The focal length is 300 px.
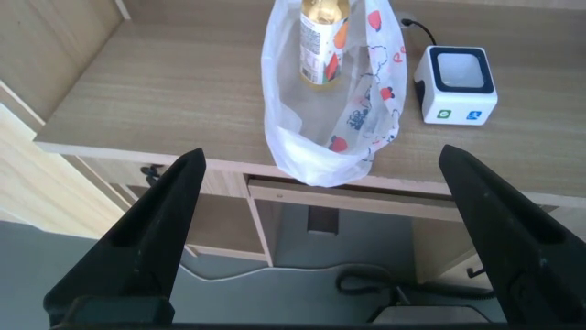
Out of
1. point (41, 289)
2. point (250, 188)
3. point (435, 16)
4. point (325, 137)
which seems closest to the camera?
point (325, 137)

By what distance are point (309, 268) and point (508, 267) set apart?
1.002 metres

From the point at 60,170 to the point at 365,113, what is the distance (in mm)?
588

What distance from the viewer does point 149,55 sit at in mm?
554

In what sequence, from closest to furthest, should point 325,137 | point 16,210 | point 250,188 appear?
point 325,137
point 250,188
point 16,210

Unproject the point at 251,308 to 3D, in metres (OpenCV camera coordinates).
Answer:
(-0.135, 0.440, 0.976)

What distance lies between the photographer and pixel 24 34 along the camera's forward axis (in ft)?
1.442

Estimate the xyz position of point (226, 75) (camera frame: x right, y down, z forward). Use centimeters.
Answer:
(-11.6, -16.8, 52.6)

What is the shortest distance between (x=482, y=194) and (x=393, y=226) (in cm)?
107.7

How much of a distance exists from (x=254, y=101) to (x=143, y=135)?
177mm

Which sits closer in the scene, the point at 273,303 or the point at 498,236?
the point at 498,236

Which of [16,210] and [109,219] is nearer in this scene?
[109,219]

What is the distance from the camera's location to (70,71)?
52.0cm

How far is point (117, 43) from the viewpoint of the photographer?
57.4 centimetres

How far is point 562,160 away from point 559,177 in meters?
0.032

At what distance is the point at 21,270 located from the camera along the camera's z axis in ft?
3.413

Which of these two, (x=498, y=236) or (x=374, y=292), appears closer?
(x=498, y=236)

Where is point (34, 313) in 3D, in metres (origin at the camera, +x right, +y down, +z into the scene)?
(-0.834, 0.452, 0.972)

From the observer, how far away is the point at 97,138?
0.451 meters

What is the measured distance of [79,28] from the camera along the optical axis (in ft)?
1.721

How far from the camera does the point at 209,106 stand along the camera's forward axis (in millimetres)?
485

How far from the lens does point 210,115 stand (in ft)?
1.563

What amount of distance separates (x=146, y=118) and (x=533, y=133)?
0.598 m
